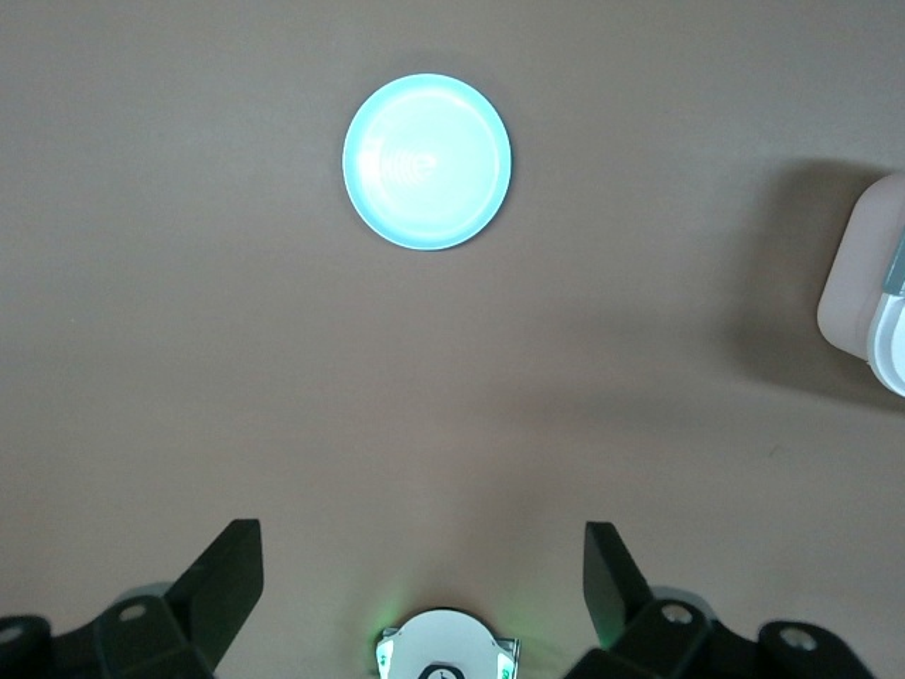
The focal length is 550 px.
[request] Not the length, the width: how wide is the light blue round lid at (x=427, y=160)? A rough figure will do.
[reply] 18 centimeters
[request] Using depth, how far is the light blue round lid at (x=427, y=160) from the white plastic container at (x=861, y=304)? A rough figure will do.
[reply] 46 centimeters
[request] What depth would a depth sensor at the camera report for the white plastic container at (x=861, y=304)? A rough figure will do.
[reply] 53 centimeters
